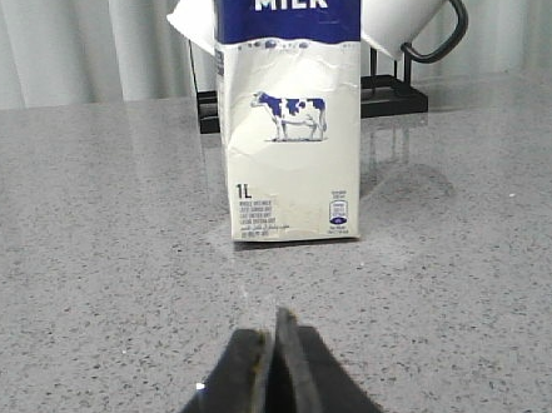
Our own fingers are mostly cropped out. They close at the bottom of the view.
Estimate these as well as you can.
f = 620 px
(1) What direction, left or right, puts the gripper in line with the milk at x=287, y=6?
(1) left
(2) right
Solution: (2) right
(2) Which vertical way does the arm shift, in its camera's picture, to aim straight at the milk?
(1) up
(2) down
Solution: (1) up
